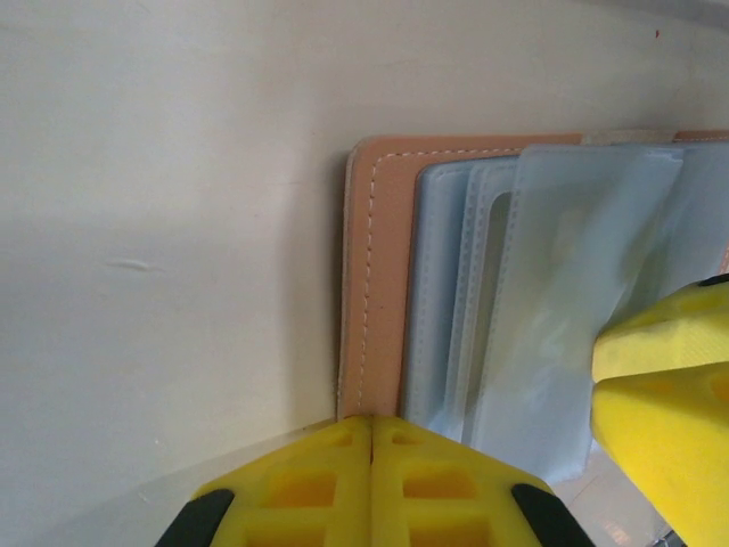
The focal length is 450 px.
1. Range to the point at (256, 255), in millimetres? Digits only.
71
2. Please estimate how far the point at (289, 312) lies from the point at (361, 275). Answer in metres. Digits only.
0.014
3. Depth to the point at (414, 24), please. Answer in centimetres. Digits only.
7.3
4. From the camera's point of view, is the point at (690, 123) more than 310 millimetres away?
no
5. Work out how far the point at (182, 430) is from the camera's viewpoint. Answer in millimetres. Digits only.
73
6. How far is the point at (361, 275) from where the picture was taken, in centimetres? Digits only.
7.8
